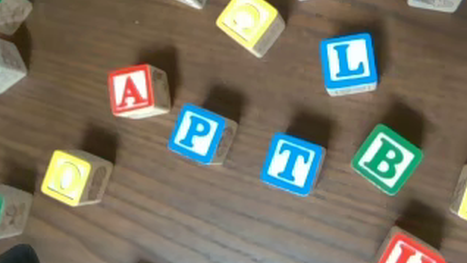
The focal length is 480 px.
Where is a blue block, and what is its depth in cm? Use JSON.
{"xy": [294, 155], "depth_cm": 27.9}
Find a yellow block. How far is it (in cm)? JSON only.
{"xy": [248, 15], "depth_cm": 29.7}
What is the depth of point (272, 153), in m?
0.283
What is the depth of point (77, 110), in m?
0.351
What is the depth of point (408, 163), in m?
0.264
